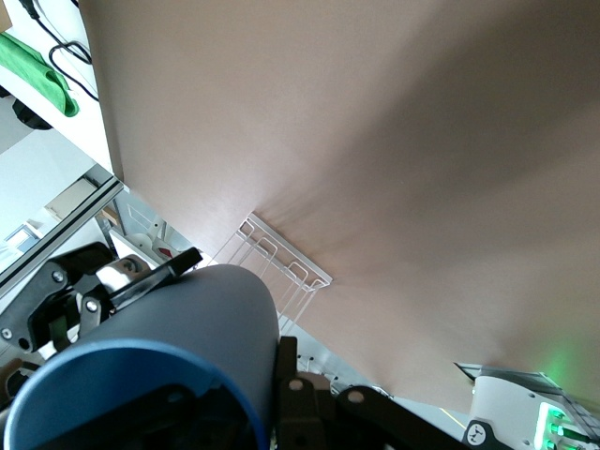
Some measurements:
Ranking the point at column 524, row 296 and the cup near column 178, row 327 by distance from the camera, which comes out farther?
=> the point at column 524, row 296
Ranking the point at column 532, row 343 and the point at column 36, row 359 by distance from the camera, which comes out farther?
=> the point at column 532, row 343
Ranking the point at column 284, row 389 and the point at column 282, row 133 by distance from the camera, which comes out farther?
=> the point at column 282, row 133
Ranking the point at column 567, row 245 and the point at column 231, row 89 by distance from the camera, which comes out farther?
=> the point at column 231, row 89
